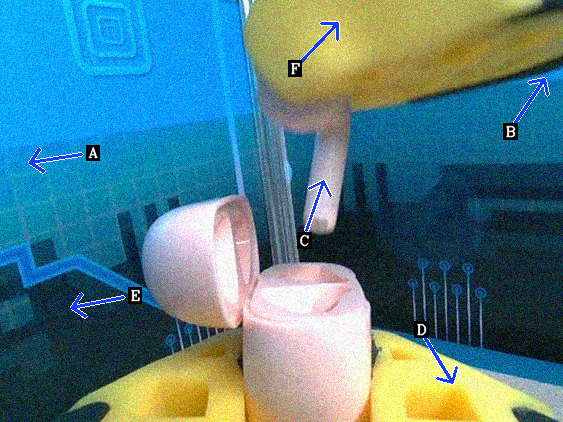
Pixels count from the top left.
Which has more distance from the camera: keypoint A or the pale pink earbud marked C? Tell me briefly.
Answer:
I think keypoint A.
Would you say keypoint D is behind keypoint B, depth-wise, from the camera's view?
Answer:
No
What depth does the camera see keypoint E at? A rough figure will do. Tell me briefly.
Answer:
Its depth is about 22 inches.
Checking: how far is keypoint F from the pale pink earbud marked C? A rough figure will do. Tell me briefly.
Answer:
Around 1 inch, point to point.
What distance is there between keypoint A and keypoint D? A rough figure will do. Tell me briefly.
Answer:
Looks like 22 inches.
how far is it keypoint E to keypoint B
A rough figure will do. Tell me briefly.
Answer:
It comes to 26 inches.
